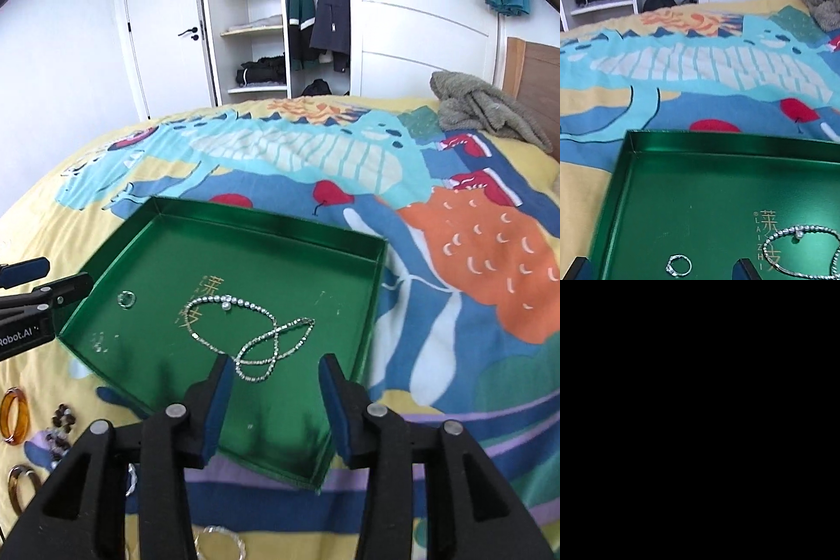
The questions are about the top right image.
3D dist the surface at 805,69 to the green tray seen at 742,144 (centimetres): 30.5
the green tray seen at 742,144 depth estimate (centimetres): 28.8
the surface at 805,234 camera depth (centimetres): 22.5
